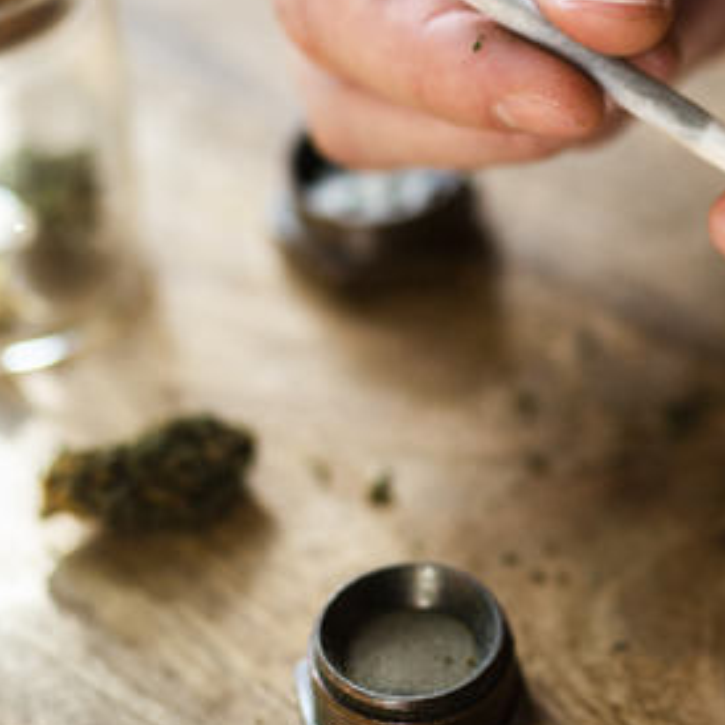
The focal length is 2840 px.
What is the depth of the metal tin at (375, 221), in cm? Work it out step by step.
Opposite edges: (272, 211), (477, 210)
Physical span ≈ 3.4 cm
Span in the image = √((477 − 272)² + (211 − 210)²) = 205 px
Depth = focal length × physical span / span in the image = 2840 × 3.4 / 205 = 47.1 cm
